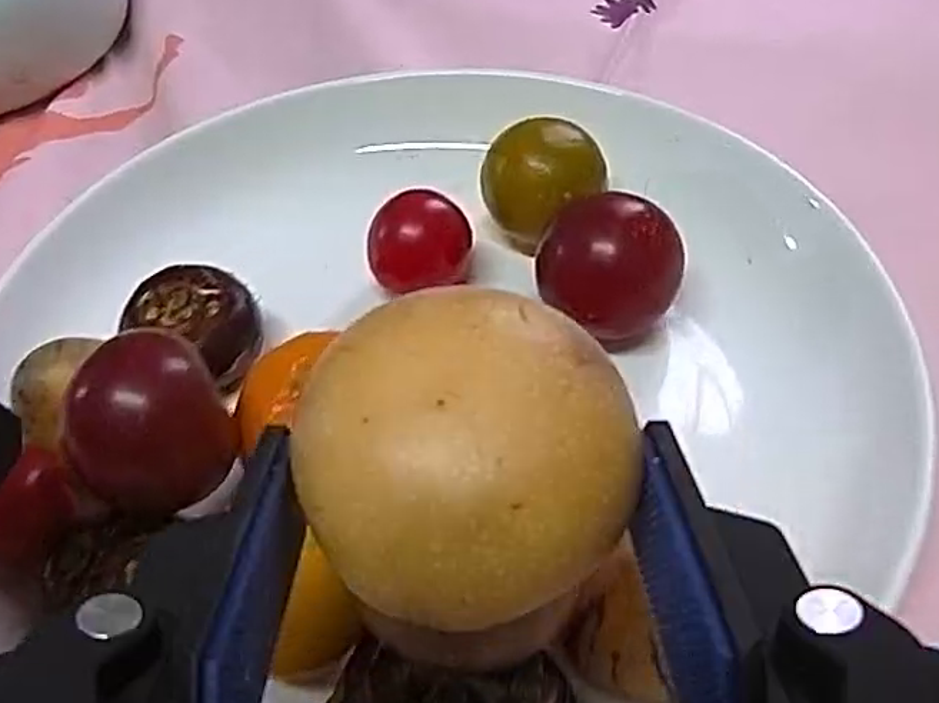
In this image, would the white plate at <789, 385> be right or left of the large yellow-orange fruit at <465, 429>? Right
Is the large yellow-orange fruit at <465, 429> narrow enough for fingers limited to a 20 mm opening? True or false? False
In camera depth, does carrying the large yellow-orange fruit at <465, 429> to the white plate at <789, 385> take it farther from the lens or closer to the lens? Farther
